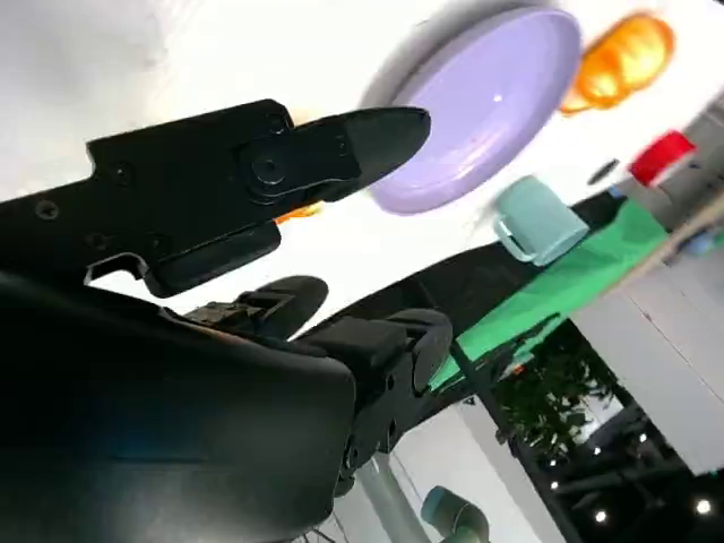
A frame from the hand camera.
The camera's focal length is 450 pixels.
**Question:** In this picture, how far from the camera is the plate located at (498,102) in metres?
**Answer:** 0.39 metres.

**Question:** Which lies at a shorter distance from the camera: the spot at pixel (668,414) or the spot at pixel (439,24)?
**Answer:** The spot at pixel (439,24).

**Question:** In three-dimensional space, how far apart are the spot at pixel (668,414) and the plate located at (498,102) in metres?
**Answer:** 2.64 metres.

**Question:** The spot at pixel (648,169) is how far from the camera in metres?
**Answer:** 0.73 metres.

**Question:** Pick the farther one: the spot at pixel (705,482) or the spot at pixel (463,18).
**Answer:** The spot at pixel (705,482).

